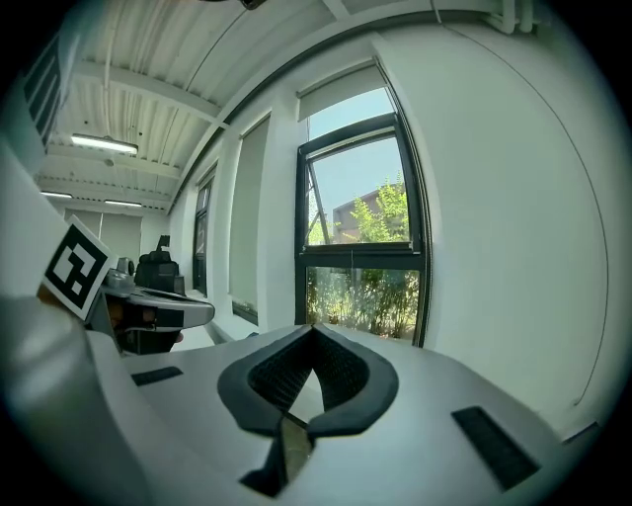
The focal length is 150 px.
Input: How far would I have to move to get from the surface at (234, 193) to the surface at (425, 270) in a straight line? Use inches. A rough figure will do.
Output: 69 inches.
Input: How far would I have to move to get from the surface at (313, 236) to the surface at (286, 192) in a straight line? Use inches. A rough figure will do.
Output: 15 inches.
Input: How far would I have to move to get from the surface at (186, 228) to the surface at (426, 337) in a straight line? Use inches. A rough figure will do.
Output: 142 inches.
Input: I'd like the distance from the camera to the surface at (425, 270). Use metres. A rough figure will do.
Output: 0.58 metres.
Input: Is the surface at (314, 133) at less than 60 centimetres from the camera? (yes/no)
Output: No.
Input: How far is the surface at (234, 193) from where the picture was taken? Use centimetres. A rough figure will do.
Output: 145 centimetres.
